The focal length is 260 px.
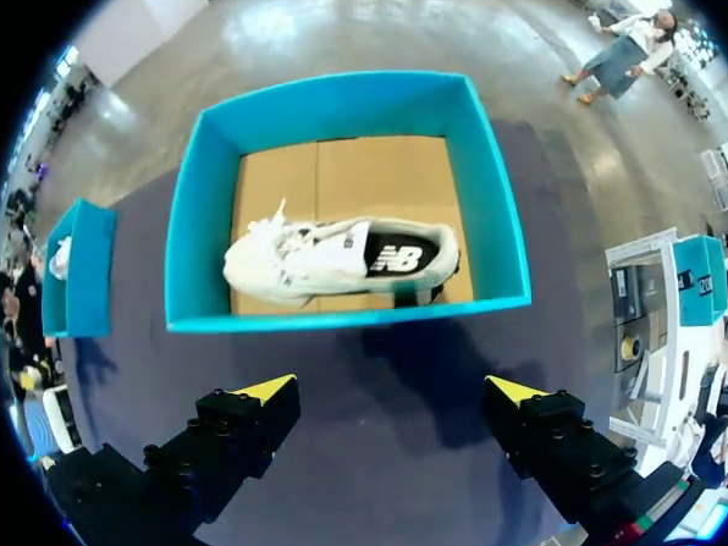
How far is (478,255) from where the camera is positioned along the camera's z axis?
0.998 feet

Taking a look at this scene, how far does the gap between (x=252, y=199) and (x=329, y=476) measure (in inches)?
17.76

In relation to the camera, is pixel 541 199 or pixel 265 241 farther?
pixel 541 199

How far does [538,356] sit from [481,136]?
326 millimetres

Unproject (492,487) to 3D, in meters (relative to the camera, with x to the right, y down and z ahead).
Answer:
(0.209, 0.368, 0.281)

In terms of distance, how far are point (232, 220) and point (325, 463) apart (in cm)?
40.3

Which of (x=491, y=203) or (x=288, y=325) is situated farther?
(x=491, y=203)

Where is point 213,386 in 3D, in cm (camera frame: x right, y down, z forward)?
(-25.1, 17.7, 33.7)

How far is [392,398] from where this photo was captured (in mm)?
322

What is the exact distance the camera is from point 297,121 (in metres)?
0.329

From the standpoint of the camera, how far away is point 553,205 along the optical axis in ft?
1.152

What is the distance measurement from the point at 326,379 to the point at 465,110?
0.405 meters

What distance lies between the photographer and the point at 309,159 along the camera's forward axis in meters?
0.378

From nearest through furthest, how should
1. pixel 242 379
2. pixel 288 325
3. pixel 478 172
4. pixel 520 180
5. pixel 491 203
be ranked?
pixel 288 325 < pixel 491 203 < pixel 478 172 < pixel 242 379 < pixel 520 180

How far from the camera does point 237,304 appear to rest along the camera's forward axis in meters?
0.350

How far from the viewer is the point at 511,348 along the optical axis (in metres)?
0.321

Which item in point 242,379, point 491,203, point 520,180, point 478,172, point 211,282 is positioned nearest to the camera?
point 491,203

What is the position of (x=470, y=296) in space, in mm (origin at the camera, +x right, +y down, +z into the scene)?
(148, 32, 335)

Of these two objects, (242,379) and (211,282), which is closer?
(211,282)

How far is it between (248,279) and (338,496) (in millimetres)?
362

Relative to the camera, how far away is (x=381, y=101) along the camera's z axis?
301 mm

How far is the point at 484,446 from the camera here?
0.299m

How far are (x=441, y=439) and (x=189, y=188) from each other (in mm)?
484
